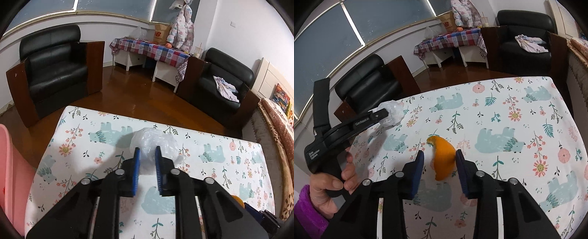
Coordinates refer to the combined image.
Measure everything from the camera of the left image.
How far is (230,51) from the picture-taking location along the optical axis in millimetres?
1147

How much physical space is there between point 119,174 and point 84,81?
1.05 metres

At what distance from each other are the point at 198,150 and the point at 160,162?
0.406 feet

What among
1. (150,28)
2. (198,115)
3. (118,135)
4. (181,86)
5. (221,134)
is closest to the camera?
(118,135)

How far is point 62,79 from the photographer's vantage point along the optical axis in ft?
2.18

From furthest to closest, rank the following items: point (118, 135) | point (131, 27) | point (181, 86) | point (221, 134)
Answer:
point (131, 27)
point (181, 86)
point (221, 134)
point (118, 135)

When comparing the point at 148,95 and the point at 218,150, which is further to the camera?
the point at 148,95

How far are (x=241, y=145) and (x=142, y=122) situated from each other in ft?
0.80

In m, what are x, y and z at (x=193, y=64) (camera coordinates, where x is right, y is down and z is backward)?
(0.492, -0.610, -1.042)

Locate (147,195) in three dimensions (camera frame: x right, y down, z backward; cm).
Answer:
(-0.1, 9.2, -11.8)

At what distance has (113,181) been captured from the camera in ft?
0.21

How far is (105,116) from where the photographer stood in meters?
0.18

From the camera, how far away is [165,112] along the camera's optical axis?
43.01 inches

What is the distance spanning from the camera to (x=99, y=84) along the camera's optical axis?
103.8cm

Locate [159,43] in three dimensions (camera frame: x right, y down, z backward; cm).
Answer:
(18.2, -117.1, -142.1)

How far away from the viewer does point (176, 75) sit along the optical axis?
1.24 meters

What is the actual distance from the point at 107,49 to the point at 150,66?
0.83 metres

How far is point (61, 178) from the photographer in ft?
0.33

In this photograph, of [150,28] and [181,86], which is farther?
[150,28]

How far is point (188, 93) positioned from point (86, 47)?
1176mm

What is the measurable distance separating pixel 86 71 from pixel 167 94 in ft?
3.16

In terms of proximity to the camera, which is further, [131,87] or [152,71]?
[152,71]

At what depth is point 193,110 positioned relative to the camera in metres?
1.22
